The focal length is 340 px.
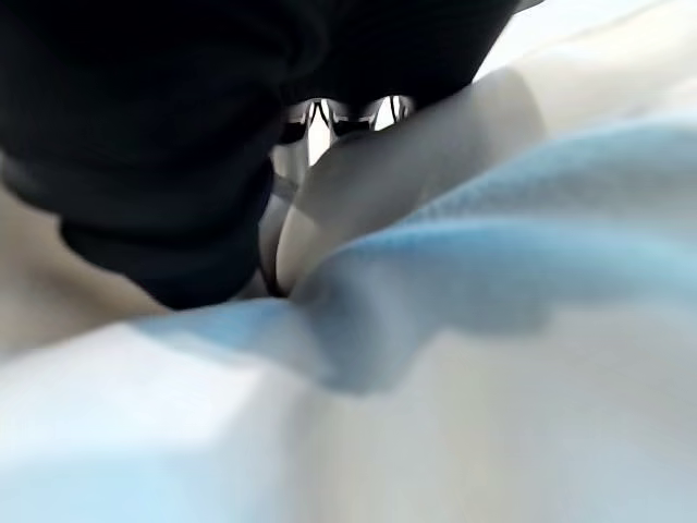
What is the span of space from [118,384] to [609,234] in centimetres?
12.3

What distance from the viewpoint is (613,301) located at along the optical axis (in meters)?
0.069

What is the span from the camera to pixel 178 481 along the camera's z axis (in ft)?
0.232

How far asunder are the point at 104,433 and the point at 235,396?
29 mm

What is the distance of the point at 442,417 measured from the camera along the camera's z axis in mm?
85

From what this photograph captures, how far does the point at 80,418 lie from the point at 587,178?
134mm

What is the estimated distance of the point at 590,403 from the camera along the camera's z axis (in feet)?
0.202

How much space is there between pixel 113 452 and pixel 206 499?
1.06 inches

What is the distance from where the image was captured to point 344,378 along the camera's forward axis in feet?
0.292

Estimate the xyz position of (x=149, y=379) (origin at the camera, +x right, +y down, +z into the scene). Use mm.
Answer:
(-49, 25, 88)

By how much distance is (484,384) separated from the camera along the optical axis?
0.074 meters

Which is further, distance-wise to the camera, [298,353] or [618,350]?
[298,353]

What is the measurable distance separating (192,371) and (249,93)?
68 mm

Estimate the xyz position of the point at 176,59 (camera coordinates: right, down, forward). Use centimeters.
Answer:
(-3.0, -4.1, 6.3)

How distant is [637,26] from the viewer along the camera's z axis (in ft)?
0.408

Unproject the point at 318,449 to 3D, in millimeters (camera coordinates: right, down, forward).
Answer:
(-5, 40, 80)

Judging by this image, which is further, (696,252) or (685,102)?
(685,102)

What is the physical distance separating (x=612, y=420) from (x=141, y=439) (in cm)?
9.4

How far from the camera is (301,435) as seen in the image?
0.266 ft

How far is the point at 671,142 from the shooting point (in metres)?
0.076

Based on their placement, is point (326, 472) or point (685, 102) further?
point (685, 102)
